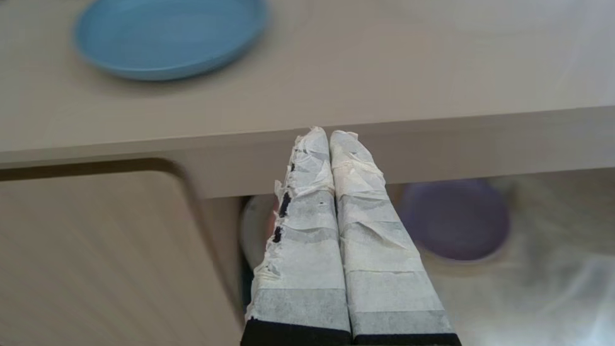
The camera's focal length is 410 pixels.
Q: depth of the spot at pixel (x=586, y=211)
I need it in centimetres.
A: ~76.5cm
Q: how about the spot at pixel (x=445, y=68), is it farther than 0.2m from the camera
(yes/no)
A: yes
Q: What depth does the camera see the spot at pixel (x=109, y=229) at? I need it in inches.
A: ~16.5in
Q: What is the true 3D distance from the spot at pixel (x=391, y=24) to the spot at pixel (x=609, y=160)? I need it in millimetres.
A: ~255mm
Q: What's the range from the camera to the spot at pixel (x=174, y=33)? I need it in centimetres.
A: ~42.3cm
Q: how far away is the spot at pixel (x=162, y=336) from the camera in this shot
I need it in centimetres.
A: ~65.0cm
